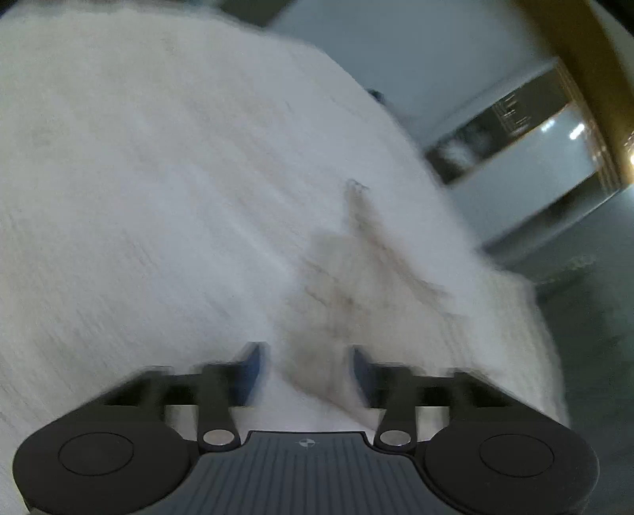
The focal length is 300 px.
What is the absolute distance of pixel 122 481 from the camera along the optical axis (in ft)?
0.132

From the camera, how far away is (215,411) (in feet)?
0.233

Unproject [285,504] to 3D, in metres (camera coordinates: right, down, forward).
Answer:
(-0.005, 0.040, 0.043)

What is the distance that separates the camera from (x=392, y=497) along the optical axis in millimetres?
44

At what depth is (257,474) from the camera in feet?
0.164

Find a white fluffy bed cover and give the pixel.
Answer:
(139, 198)

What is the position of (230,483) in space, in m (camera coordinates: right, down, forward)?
(-0.016, 0.039, 0.047)

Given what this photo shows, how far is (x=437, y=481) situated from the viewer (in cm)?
4.6

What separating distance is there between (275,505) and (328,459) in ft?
0.053

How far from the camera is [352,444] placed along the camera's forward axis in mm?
60

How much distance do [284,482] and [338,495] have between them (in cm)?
1.1

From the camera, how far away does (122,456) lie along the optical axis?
47mm

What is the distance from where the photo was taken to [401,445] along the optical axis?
0.191 feet
